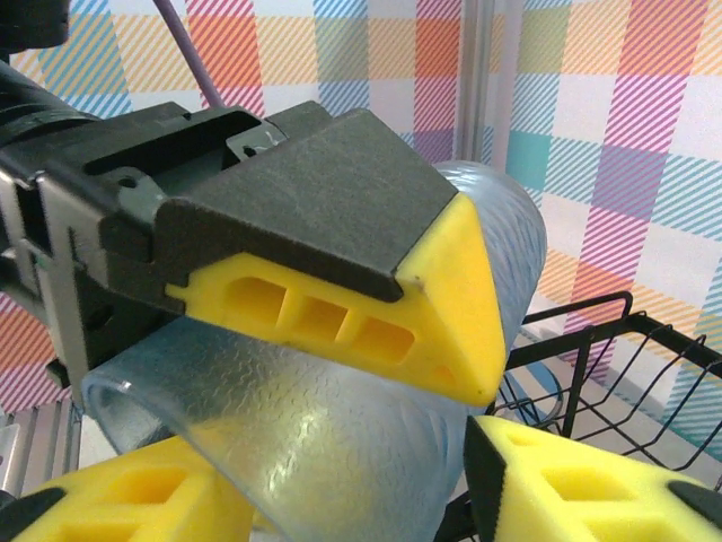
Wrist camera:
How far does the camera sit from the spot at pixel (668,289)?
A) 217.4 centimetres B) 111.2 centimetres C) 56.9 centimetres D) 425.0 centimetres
C)

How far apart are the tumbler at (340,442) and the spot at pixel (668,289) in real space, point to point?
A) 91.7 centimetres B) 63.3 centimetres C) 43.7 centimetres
B)

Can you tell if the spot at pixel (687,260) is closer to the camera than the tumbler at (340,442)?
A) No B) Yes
A)

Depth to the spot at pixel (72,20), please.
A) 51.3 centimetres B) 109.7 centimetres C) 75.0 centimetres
A)

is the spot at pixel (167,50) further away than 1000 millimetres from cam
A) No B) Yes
A)

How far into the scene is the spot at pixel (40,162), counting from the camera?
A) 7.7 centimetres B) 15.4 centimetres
A)

